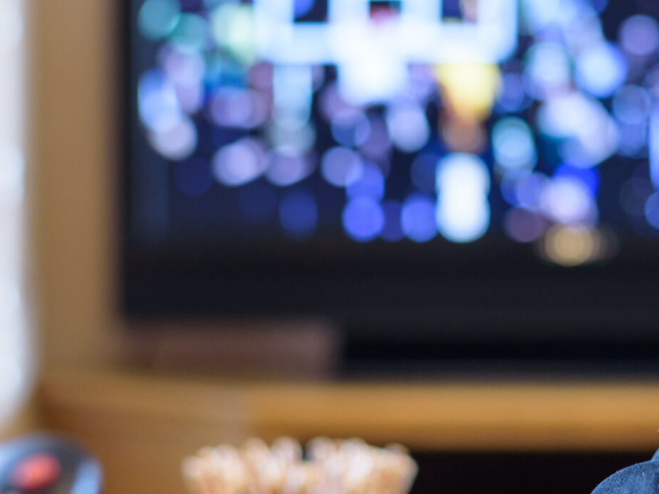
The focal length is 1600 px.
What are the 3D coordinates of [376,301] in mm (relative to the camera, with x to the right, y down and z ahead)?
(58, 67, 1996)

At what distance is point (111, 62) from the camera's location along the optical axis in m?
2.08

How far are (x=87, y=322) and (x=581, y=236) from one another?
71 cm

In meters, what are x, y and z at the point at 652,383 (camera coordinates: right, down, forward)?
(0.36, 0.16, 1.80)

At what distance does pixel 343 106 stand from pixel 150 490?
0.50 m

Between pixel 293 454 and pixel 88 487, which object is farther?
pixel 293 454

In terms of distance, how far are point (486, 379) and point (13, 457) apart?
1418 mm

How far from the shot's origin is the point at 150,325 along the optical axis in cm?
209

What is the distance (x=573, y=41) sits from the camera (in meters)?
1.92

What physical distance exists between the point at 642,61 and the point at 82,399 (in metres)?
0.78

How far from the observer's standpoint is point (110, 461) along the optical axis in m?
1.90

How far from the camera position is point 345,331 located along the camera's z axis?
2020 mm

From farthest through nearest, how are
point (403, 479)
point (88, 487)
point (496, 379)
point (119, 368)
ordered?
point (119, 368)
point (496, 379)
point (403, 479)
point (88, 487)

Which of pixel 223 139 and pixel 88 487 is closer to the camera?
pixel 88 487

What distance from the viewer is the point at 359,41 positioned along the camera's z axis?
6.39 feet

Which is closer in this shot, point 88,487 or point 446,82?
point 88,487

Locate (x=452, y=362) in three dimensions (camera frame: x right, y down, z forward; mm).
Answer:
(155, 145, 2026)

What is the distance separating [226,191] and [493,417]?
47 centimetres

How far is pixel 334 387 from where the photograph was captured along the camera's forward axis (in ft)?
5.99

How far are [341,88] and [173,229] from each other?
274 millimetres

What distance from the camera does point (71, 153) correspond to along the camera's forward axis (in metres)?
2.24

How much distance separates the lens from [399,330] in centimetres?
200

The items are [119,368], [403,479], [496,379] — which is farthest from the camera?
[119,368]
